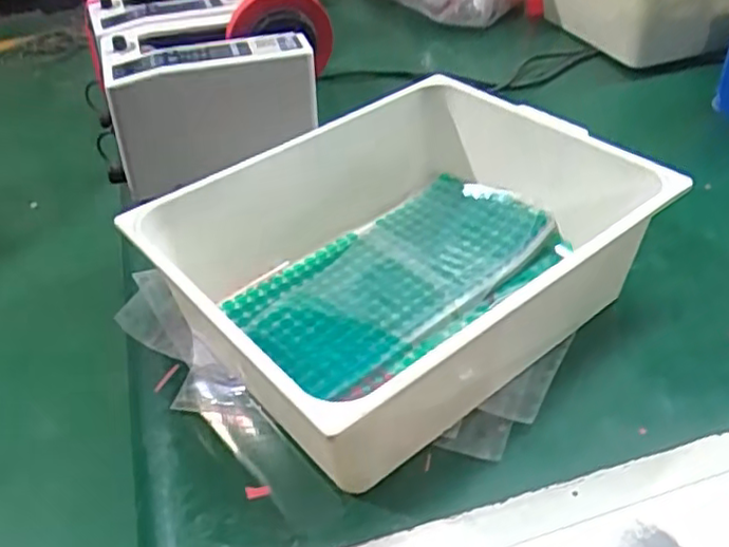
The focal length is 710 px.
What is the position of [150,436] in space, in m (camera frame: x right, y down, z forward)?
(-0.164, 0.125, 0.545)

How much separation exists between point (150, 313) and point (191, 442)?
129mm

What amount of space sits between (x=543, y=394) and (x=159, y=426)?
29.6cm

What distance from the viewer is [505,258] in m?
0.643

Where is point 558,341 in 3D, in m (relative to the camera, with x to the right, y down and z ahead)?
(0.158, 0.056, 0.579)

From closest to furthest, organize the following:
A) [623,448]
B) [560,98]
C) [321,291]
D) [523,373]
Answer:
[623,448] < [523,373] < [321,291] < [560,98]

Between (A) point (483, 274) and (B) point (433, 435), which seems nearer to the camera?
(B) point (433, 435)

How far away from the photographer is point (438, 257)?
64.7 centimetres

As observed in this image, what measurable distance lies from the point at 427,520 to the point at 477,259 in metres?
0.261

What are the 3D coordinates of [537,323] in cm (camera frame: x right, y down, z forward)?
(12.7, 3.7, 52.3)

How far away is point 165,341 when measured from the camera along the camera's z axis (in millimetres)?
601

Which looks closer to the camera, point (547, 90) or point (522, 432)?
point (522, 432)

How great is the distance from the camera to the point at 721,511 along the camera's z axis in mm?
327

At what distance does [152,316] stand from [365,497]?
0.248m

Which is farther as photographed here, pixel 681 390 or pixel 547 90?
pixel 547 90

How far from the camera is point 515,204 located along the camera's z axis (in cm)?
68.7

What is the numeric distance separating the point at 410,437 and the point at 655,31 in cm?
68.6

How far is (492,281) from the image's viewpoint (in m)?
0.624

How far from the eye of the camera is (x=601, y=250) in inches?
19.80

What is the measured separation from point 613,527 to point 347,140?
0.437m

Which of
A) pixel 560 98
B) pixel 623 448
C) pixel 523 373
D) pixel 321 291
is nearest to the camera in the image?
pixel 623 448

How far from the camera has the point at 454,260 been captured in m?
0.644

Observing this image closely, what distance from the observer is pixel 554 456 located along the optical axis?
19.59 inches
